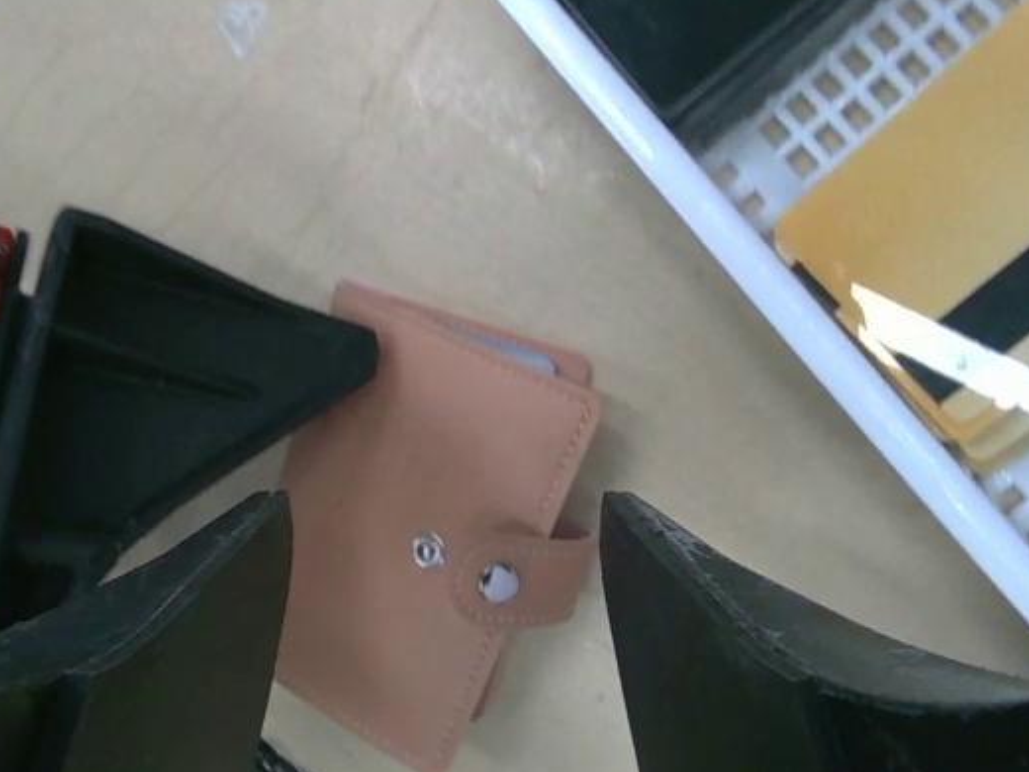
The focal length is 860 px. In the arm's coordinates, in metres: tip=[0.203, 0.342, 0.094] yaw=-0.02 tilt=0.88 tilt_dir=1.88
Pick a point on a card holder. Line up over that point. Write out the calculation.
Card holder: at (440, 561)
Where the gripper would land: (537, 476)
Gap right in the picture ≈ -0.023 m
Gap up in the picture ≈ -0.021 m
Picture right, in the arm's axes = (cos(yaw), sin(yaw)) = (cos(-0.02), sin(-0.02)) = (1.000, -0.020)
Picture up, in the arm's axes = (-sin(yaw), cos(yaw)) = (0.020, 1.000)
Move = gap right * picture right + gap up * picture up = -0.023 * (1.000, -0.020) + (-0.021) * (0.020, 1.000) = (-0.023, -0.021) m
Goal = tip + move = (0.203, 0.342) + (-0.023, -0.021) = (0.180, 0.321) m
Length of the move = sqrt((-0.023)^2 + (-0.021)^2) = 0.031 m
Lined up to begin with (within 0.02 m)? 0.031 >= 0.02, so no
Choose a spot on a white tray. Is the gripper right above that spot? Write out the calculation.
White tray: at (778, 167)
Where the gripper would land: (537, 476)
Gap right in the picture ≈ 0.054 m
Gap up in the picture ≈ 0.072 m
Picture right, in the arm's axes = (cos(yaw), sin(yaw)) = (cos(-0.02), sin(-0.02)) = (1.000, -0.020)
Picture up, in the arm's axes = (-sin(yaw), cos(yaw)) = (0.020, 1.000)
Move = gap right * picture right + gap up * picture up = 0.054 * (1.000, -0.020) + 0.072 * (0.020, 1.000) = (0.055, 0.071) m
Goal = tip + move = (0.203, 0.342) + (0.055, 0.071) = (0.258, 0.413) m
Length of the move = sqrt(0.055^2 + 0.071^2) = 0.090 m
Lined up (within 0.02 m)? 0.090 >= 0.02, so no
